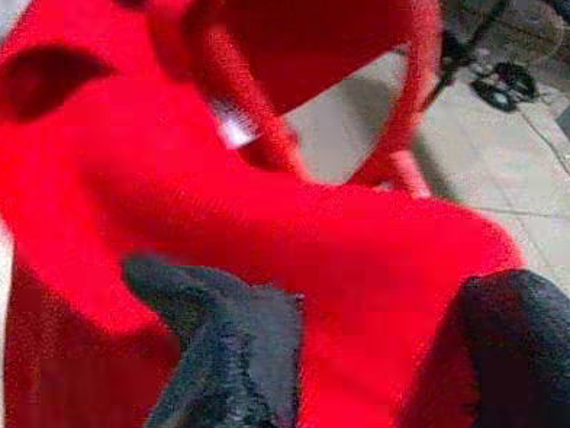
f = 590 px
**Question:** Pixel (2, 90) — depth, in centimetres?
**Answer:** Looks like 15.3 centimetres.

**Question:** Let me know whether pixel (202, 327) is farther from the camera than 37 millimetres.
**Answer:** yes

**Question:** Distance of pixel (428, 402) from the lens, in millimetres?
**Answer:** 94 millimetres from the camera.

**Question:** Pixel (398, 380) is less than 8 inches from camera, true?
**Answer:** yes

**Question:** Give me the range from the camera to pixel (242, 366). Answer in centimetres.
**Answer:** Roughly 6.8 centimetres.

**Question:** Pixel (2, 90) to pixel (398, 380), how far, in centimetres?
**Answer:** About 12.0 centimetres.

